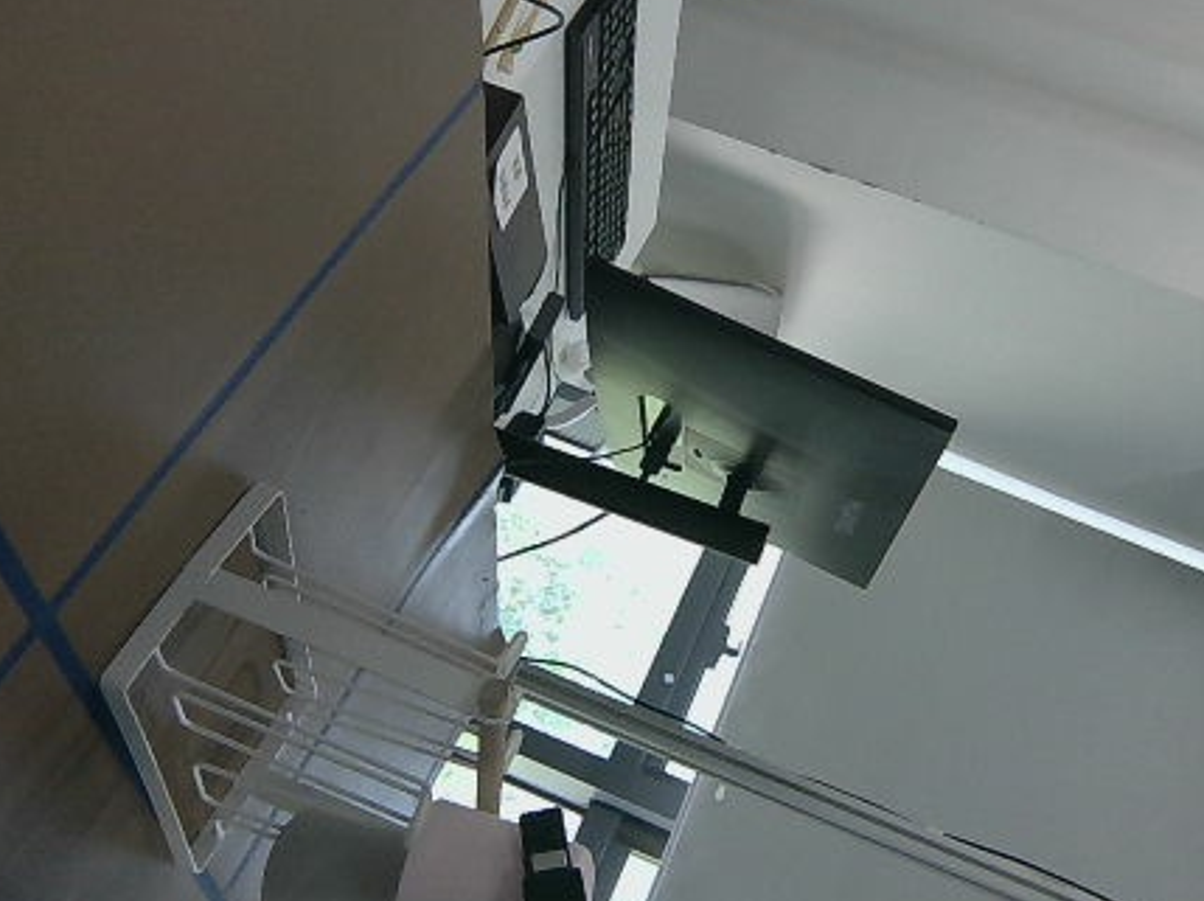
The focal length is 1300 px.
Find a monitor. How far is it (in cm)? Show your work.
Location: (739, 422)
Opposite edges: (593, 361), (910, 504)
Apparent size = sqrt((910 - 593)**2 + (504 - 361)**2) = 348 px
Actual size ~ 31.0 cm
Distance = focal length * actual size / apparent size = 1300 * 31.0 / 348 = 115.8 cm
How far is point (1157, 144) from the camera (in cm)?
245.5
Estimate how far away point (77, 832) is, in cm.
63.5
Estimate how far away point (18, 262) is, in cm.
44.8
